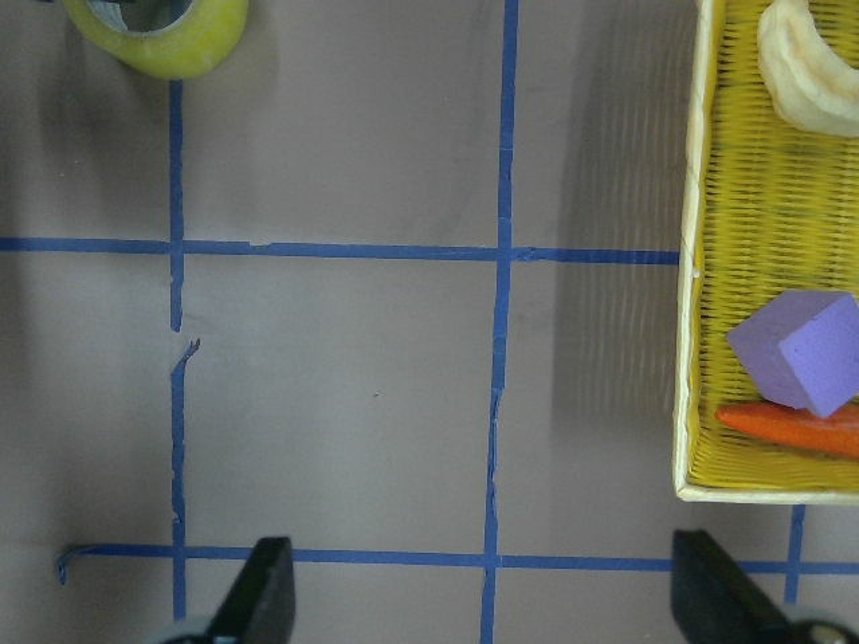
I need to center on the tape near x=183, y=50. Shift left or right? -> Left
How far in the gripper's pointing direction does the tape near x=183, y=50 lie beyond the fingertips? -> 28.2 cm
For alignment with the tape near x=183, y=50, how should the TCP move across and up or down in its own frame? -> 18.0 cm left, 21.0 cm up
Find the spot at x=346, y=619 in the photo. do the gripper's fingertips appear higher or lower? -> Higher
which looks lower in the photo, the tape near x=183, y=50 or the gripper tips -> The gripper tips
